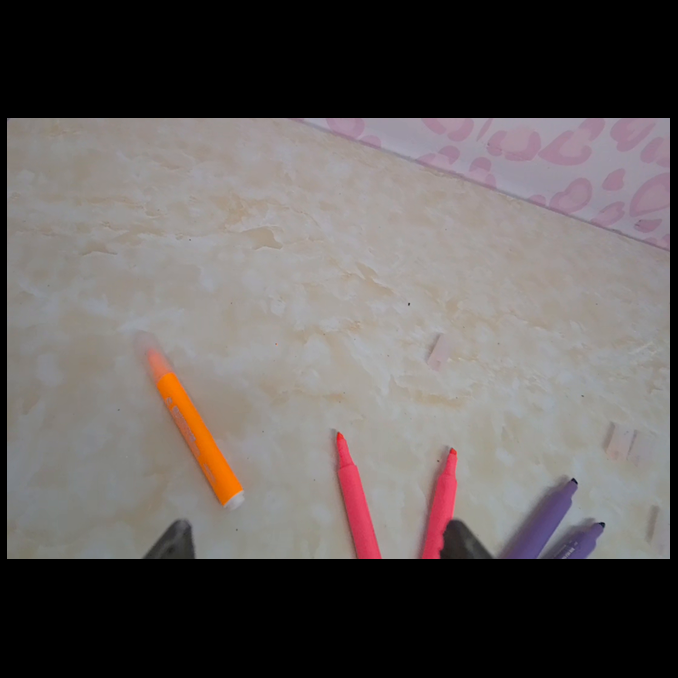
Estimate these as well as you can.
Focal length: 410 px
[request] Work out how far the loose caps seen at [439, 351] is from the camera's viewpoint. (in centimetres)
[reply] 39.6 cm
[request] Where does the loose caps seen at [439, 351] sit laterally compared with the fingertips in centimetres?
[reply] 12.6 cm right
